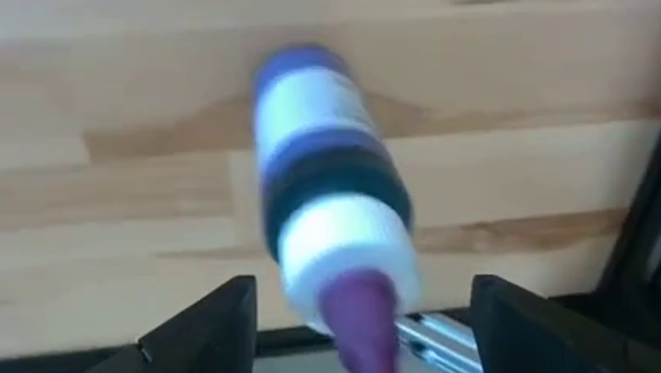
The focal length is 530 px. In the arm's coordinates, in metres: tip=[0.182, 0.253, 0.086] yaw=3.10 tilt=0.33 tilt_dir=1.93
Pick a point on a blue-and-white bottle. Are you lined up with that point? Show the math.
Blue-and-white bottle: pixel (328, 239)
Where the gripper would land: (322, 100)
Error right in the picture ≈ -0.010 m
Error up in the picture ≈ 0.017 m (measured in the arm's xy plane; from this camera angle, the point appears below the landing spot)
Picture right, in the arm's axes = (cos(yaw), sin(yaw)) = (cos(3.10), sin(3.10)) = (-0.999, 0.042)
Picture up, in the arm's axes = (-sin(yaw), cos(yaw)) = (-0.042, -0.999)
Move = error right · picture right + error up · picture up = -0.010 · (-0.999, 0.042) + 0.017 · (-0.042, -0.999) = (0.009, -0.017) m
New position = tip + move = (0.182, 0.253) + (0.009, -0.017) = (0.191, 0.236) m
Length of the move = √(0.009² + (-0.017)²) = 0.019 m
Lined up (within 0.02 m)? 0.019 < 0.02, so yes
